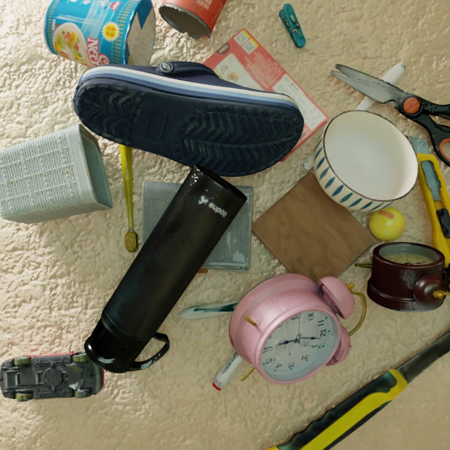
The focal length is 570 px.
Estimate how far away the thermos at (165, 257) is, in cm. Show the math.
Edge pixels: (220, 176), (111, 372)
Actual span across the line of sight ≈ 25.0 cm
Apparent span = √((220 - 111)² + (372 - 176)²) = 224 px
Distance from the camera = focal length × actual span / apparent span = 570 × 25.0 / 224 = 63.6 cm
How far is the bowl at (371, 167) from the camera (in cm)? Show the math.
Edge pixels: (312, 164), (418, 164)
Actual span across the line of sight ≈ 12.1 cm
Apparent span = 418 - 312 = 106 px
Distance from the camera = focal length × actual span / apparent span = 570 × 12.1 / 106 = 65.1 cm
